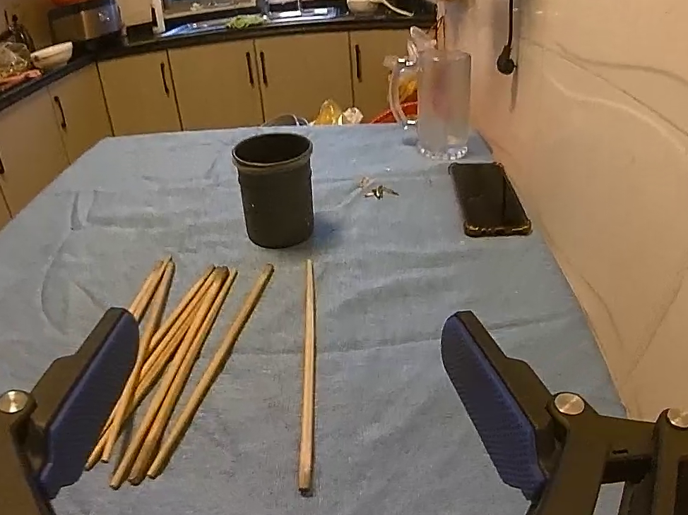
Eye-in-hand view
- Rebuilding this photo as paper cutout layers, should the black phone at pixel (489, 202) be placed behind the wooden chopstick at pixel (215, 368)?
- Yes.
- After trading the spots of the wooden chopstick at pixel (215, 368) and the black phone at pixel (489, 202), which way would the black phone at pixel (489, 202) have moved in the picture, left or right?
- Left.
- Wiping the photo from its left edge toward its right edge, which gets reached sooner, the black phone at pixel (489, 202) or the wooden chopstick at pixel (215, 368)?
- The wooden chopstick.
